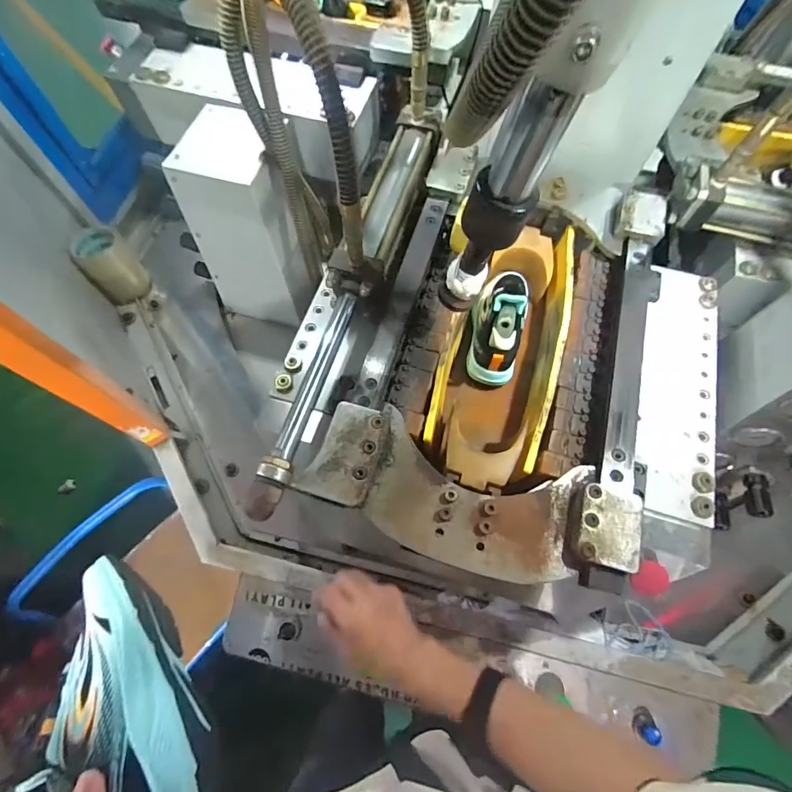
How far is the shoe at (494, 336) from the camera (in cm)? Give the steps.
Opposite edges: (509, 271), (482, 386)
Physical size across the view ≈ 17.4 cm
Size in the image = √((509 − 482)² + (386 − 271)²) = 118 px
Focal length ≈ 420 px
Depth = focal length × physical size / size in the image = 420 × 17.4 / 118 = 61.9 cm
